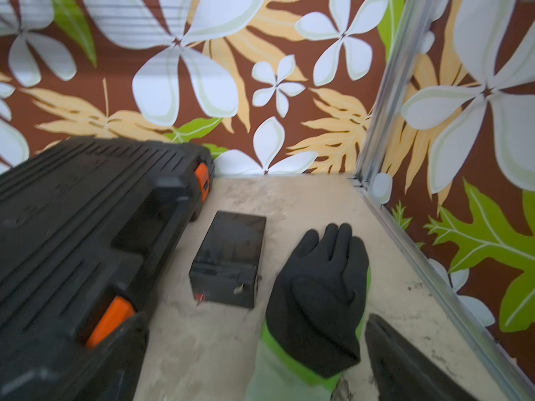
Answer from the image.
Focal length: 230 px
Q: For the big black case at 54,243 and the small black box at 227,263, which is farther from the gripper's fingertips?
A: big black case
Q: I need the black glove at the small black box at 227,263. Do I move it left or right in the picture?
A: left
